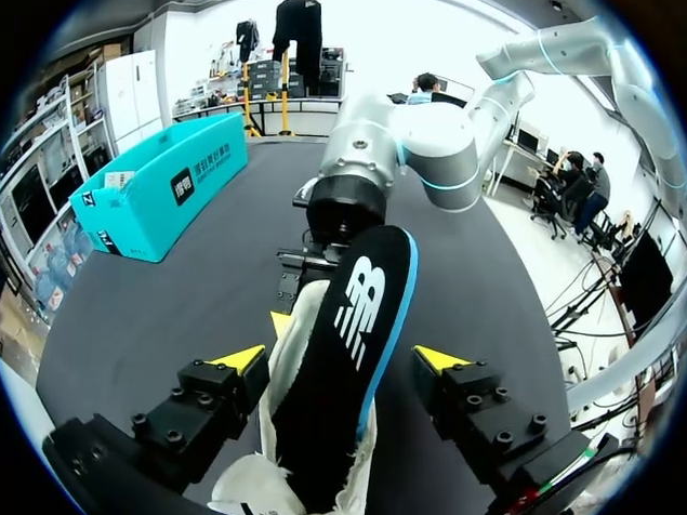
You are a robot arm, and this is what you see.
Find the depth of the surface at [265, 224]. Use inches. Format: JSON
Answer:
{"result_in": 15.0}
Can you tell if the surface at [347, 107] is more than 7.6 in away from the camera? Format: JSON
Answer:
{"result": true}
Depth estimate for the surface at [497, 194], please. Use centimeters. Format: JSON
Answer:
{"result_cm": 248.0}
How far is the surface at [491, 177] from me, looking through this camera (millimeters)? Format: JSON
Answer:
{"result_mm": 2439}
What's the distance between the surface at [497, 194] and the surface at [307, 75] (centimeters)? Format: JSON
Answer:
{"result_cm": 266.2}
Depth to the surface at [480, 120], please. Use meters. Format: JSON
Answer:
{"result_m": 0.285}
